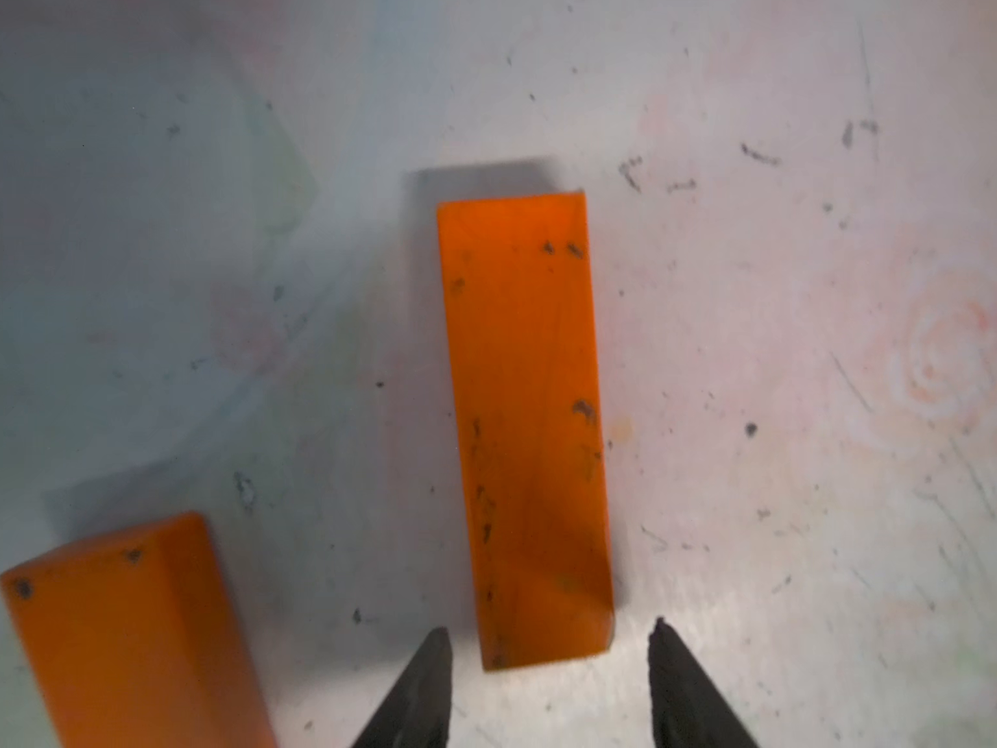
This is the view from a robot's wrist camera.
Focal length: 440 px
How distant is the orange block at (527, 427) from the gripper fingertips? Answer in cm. 4.5 centimetres
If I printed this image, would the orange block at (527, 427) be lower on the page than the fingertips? no
